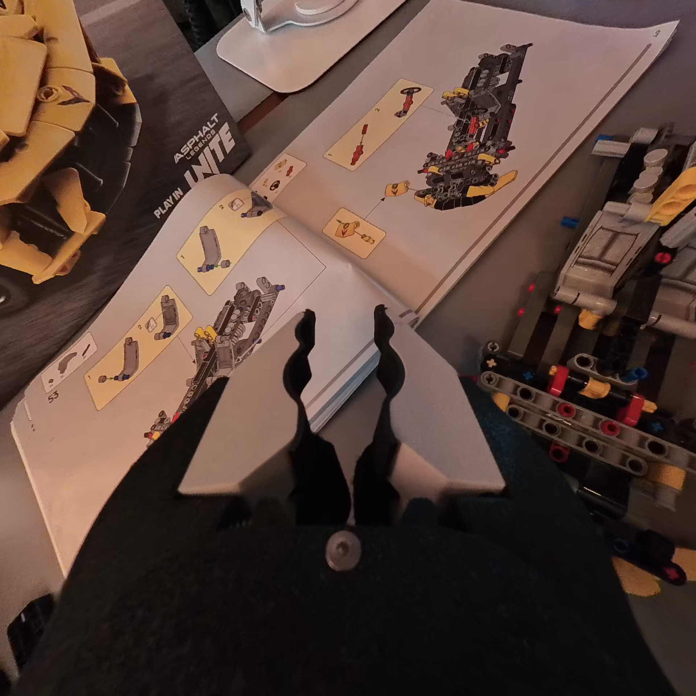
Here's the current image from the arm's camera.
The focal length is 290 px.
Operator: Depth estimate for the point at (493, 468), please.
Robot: 67 mm.
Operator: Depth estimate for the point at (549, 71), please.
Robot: 212 mm.
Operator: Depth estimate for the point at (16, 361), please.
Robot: 228 mm.
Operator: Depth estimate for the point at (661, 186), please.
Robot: 140 mm.
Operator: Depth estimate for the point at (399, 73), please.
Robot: 249 mm.
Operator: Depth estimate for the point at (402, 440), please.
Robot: 73 mm.
